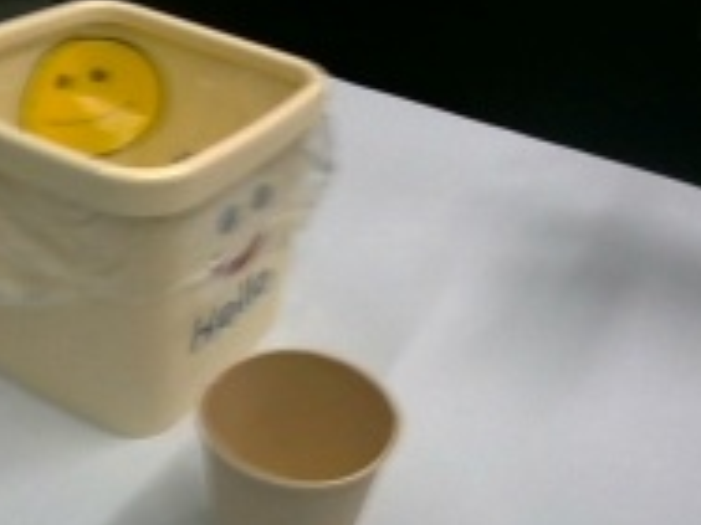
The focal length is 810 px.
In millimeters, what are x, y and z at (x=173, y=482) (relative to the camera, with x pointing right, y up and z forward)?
(-82, -101, 364)

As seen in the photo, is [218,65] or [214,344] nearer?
[214,344]

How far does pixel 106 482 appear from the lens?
358 millimetres

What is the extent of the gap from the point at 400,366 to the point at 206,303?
0.441ft

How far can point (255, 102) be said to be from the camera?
42.8 centimetres

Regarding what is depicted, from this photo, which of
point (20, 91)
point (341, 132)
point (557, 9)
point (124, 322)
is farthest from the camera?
point (557, 9)

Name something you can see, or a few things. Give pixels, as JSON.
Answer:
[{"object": "cup", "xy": [296, 474]}]

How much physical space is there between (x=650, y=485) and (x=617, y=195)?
0.993 feet

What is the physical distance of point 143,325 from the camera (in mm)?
342

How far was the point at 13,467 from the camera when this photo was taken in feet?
1.166

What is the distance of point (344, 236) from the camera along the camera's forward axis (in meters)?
0.557

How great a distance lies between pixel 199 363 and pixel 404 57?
2.409 feet

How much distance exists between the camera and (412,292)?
1.684 ft

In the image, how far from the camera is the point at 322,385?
1.087 feet

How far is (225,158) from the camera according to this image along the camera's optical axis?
1.061ft

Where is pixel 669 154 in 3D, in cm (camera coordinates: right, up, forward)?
(33.0, 11.3, 88.8)

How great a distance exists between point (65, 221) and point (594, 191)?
46.2cm

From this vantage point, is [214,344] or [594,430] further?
[594,430]
